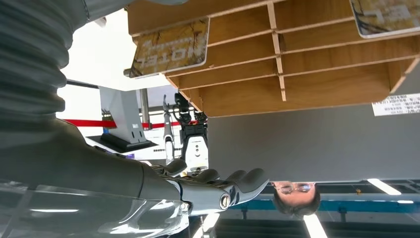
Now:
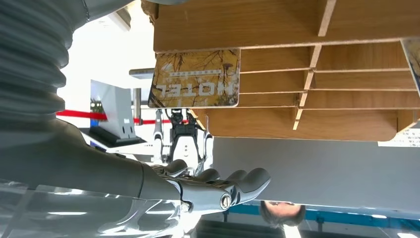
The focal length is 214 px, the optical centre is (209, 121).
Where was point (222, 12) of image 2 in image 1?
out of view
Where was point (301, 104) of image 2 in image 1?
[279, 71]
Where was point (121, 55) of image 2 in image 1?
[119, 55]
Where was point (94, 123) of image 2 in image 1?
[104, 131]
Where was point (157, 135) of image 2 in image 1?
[167, 137]
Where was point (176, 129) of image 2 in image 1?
[185, 130]
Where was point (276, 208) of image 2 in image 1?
[289, 197]
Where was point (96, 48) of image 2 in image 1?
[94, 49]
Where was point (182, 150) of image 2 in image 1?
[193, 151]
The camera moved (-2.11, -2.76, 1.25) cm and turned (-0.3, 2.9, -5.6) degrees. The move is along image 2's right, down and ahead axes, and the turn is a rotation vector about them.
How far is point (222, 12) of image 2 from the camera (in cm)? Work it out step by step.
Same point in image 1: out of view, so can't triangulate
Estimated depth ≈ 13.4 cm
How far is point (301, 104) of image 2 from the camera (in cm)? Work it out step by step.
Same point in image 1: (279, 71)
Lens distortion: small
Corrected for the turn = (279, 71) rotated by (0.3, -2.9, 5.6) degrees = (272, 77)
Parallax in x = 272 - 301 = -29 px
Pixels from centre = 272 - 209 = 63 px
Depth = (focal length * move right - pixels from centre * move ahead) / parallax = (214 * (-2.11) - 63 * 1.25) / (-29) = (-451.54 - 78.75) / (-29) = -530.29 / (-29) = 18.3 cm
